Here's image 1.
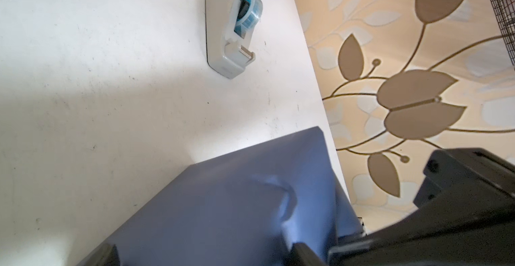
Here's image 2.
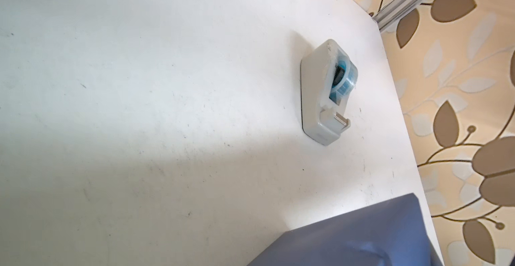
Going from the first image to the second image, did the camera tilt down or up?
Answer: up
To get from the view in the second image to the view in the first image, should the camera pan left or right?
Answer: right
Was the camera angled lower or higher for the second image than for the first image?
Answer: higher
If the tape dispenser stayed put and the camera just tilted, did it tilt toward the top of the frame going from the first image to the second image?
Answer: yes
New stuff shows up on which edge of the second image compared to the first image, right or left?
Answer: left
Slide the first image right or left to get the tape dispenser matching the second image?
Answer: right
